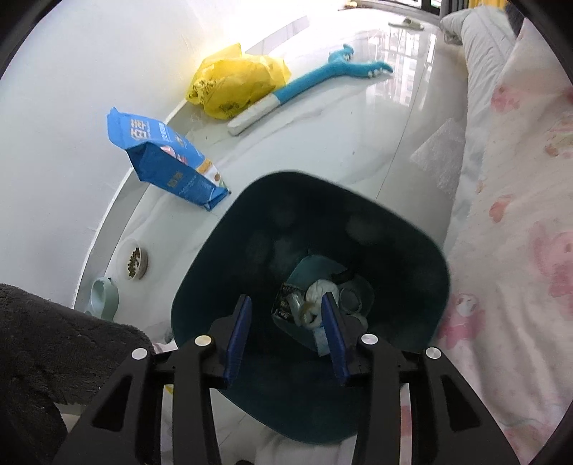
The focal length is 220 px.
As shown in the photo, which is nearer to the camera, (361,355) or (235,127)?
(361,355)

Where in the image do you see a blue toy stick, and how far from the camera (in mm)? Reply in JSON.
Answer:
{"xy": [311, 78], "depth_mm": 592}

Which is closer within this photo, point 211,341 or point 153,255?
point 211,341

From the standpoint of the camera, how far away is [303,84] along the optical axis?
23.44 inches

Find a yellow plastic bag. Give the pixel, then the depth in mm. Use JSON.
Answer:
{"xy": [236, 82], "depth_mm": 524}

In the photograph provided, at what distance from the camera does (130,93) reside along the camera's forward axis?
430 millimetres

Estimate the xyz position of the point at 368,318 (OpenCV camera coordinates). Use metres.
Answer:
(0.162, 0.152, 0.394)

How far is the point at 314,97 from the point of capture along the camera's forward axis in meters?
0.601

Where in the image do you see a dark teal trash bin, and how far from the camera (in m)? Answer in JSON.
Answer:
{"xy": [412, 286], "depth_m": 0.213}

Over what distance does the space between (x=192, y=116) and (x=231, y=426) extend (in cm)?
97.8

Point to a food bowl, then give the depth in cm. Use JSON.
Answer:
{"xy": [134, 259], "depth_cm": 58.3}

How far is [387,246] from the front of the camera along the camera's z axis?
224 mm

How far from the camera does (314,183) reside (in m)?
0.202

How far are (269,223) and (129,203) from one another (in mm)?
650

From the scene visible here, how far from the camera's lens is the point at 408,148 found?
48.1cm

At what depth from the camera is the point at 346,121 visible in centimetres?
54.7

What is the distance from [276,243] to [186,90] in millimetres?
699

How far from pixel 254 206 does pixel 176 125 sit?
66.2 cm

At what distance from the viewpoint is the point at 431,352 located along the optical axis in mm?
63

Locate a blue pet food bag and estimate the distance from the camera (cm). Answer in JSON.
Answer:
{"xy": [165, 157], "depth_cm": 36.0}

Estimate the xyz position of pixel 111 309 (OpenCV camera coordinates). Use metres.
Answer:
(-0.596, 0.234, 0.548)

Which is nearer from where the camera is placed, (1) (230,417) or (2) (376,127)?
(1) (230,417)
